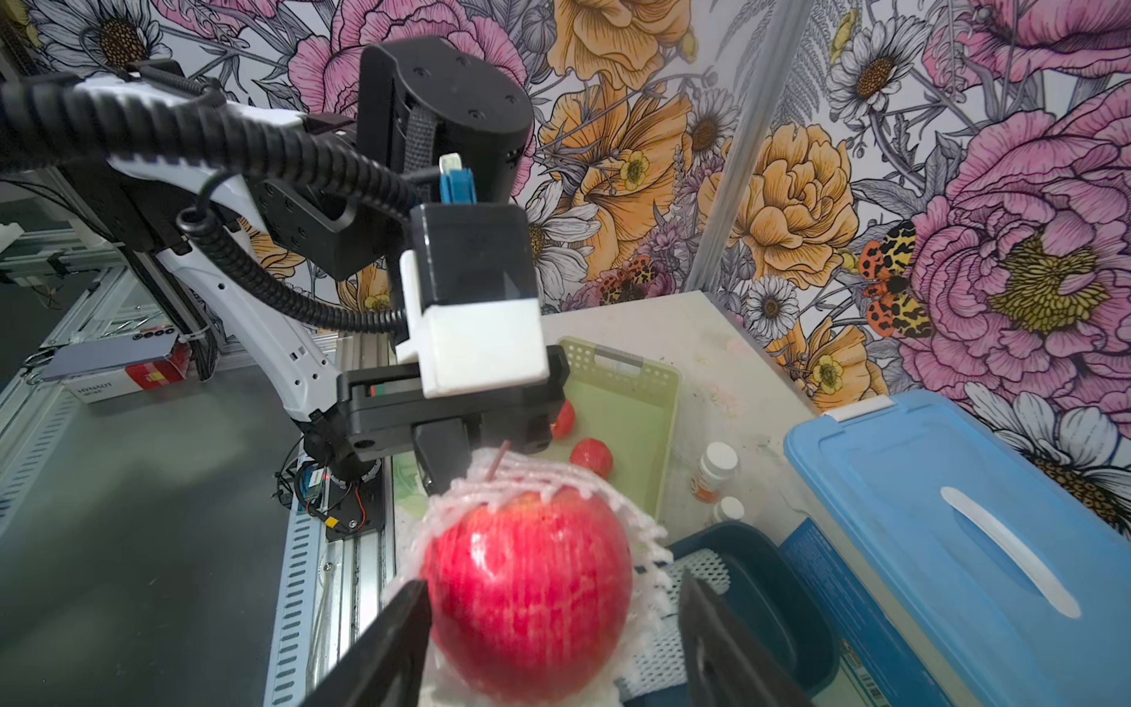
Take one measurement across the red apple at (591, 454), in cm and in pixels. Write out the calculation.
Actual size ≈ 5.9 cm
Edges: (574, 446), (613, 465)
Size in the image = √((613 - 574)² + (465 - 446)²) = 43 px
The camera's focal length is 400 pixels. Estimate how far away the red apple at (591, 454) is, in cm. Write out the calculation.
Distance = focal length × actual size / size in the image = 400 × 5.9 / 43 = 54.9 cm
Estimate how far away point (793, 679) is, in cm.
42.5
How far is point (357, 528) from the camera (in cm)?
50.8
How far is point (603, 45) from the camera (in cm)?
59.5
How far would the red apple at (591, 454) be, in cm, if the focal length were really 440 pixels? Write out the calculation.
Distance = focal length × actual size / size in the image = 440 × 5.9 / 43 = 60.4 cm
